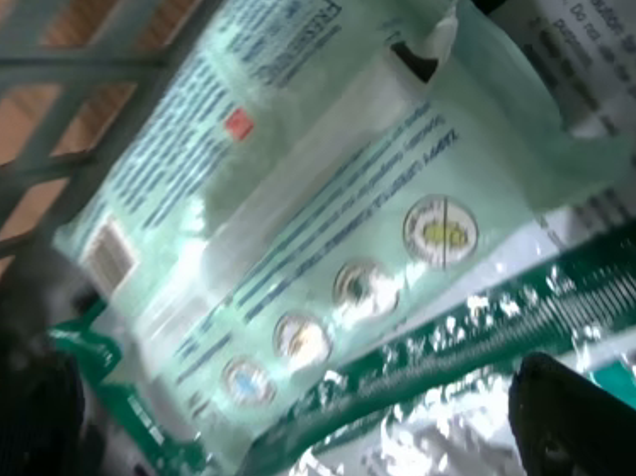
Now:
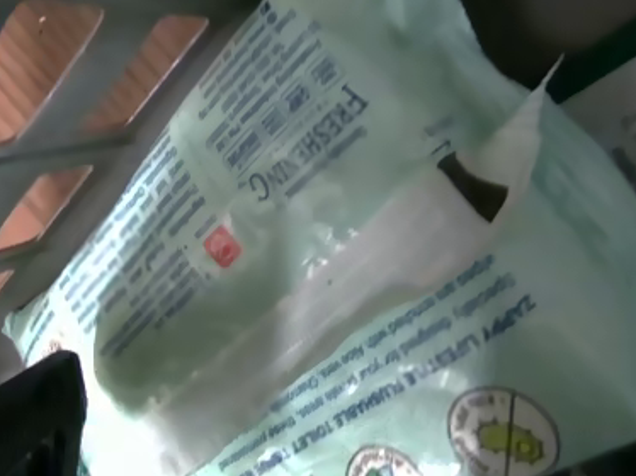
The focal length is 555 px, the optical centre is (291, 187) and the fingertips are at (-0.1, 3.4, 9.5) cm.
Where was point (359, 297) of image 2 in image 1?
[337, 147]
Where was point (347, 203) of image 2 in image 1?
[329, 79]
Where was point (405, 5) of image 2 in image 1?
out of view
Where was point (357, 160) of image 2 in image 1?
[335, 48]
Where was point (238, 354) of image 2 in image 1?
[252, 206]
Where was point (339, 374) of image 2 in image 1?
[326, 213]
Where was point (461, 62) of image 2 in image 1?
out of view
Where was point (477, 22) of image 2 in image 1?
out of view
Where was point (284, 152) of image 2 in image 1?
[283, 47]
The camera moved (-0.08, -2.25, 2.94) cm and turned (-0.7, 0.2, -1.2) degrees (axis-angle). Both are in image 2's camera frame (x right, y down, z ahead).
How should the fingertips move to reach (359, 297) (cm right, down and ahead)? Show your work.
In image 1: (337, 147)
Lens distortion: small
With the camera's turn undone = (337, 147) rotated by (0.7, -0.2, 1.2) degrees = (336, 141)
Shift in y = 141 - 297 = -156 px
Pixels from centre = 141 - 187 = -46 px
Depth = (focal length * move down - pixels from centre * move ahead) / shift = (555 * (-2.25) - (-46) * 2.94) / (-156) = (-1248.75 - (-135.24)) / (-156) = -1113.51 / (-156) = 7.1 cm
Right of the camera = (x - centre x) * depth / focal length = (359 - 291) * 7.1 / 555 = 0.9 cm
Down from the camera = (y - centre y) * depth / focal length = (297 - 187) * 7.1 / 555 = 1.4 cm
From the fingertips = (right, down, depth) - fingertips = (0.9, 1.4, 7.1) - (-0.1, 3.4, 9.5) = (1.0, -2.0, -2.4) cm
Is that point where the fingertips would close? no
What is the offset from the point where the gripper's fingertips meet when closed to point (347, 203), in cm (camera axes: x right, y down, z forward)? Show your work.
In image 1: (329, 79)
Lens distortion: small
With the camera's turn undone = (329, 79) rotated by (0.7, -0.2, 1.2) degrees = (329, 73)
Shift in y = 73 - 203 = -130 px
Pixels from centre = 73 - 187 = -114 px
Depth = (focal length * move down - pixels from centre * move ahead) / shift = (555 * (-2.25) - (-114) * 2.94) / (-130) = (-1248.75 - (-335.16)) / (-130) = -913.59 / (-130) = 7.0 cm
Right of the camera = (x - centre x) * depth / focal length = (347 - 291) * 7.0 / 555 = 0.7 cm
Down from the camera = (y - centre y) * depth / focal length = (203 - 187) * 7.0 / 555 = 0.2 cm
From the fingertips = (right, down, depth) - fingertips = (0.7, 0.2, 7.0) - (-0.1, 3.4, 9.5) = (0.8, -3.2, -2.5) cm
Is that point where the fingertips would close? no
